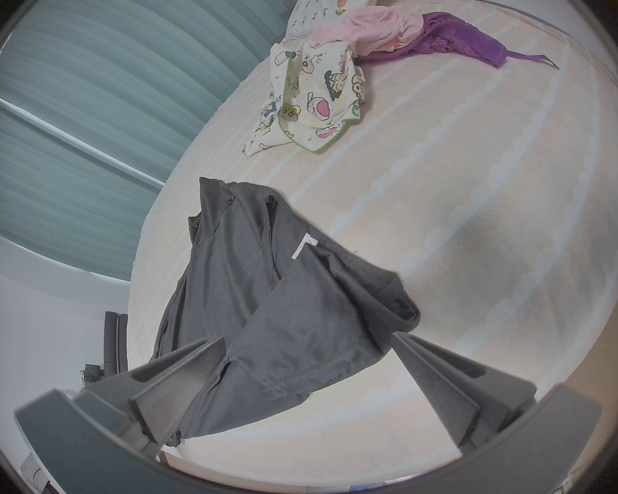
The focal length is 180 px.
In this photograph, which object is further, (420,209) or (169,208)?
(169,208)

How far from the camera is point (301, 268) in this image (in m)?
0.194

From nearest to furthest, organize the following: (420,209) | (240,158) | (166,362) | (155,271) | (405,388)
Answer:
1. (166,362)
2. (405,388)
3. (420,209)
4. (240,158)
5. (155,271)

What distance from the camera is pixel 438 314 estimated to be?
0.118m

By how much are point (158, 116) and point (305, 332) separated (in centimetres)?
166.8

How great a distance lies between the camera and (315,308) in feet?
0.554

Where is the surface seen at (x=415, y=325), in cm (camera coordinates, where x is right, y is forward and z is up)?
(8.1, 12.1, -5.9)

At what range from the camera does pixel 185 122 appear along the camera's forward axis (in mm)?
1039

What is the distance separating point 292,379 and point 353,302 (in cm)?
9.8

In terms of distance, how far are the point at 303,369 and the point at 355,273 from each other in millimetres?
104

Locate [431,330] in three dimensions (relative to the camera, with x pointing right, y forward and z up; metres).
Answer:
(0.094, 0.117, -0.063)

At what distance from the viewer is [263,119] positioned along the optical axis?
1.008 ft

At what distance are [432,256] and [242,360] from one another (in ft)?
0.766

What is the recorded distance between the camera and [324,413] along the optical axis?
0.439ft

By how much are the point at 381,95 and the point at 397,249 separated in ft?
0.769

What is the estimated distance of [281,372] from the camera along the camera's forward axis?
0.541 feet

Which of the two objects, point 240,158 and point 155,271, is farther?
point 155,271

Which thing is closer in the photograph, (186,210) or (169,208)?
(186,210)

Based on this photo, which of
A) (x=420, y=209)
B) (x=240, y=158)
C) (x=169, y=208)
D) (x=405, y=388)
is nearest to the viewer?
(x=405, y=388)

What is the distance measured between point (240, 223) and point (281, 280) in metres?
0.132

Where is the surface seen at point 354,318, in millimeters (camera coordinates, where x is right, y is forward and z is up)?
(38, 146, -60)

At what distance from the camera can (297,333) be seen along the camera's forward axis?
0.561ft

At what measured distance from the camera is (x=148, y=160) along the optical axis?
1075 millimetres
